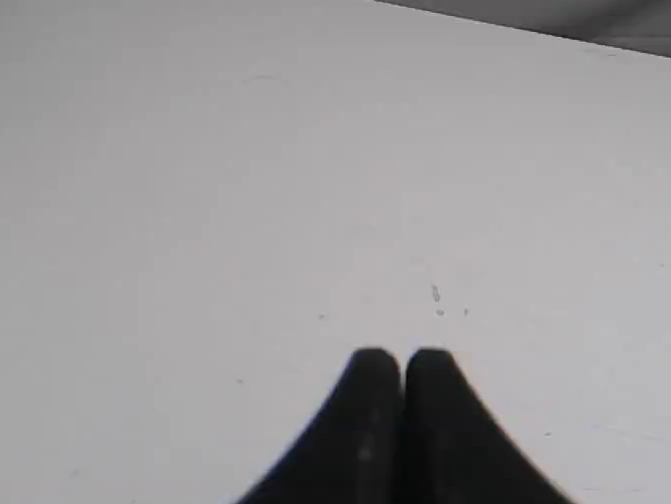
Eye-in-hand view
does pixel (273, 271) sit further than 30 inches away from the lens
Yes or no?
No
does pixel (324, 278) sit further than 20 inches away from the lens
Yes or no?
No
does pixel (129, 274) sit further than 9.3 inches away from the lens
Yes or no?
Yes
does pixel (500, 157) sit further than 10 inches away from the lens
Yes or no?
Yes
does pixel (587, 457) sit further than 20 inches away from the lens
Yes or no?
No
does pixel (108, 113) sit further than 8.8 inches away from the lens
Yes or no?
Yes
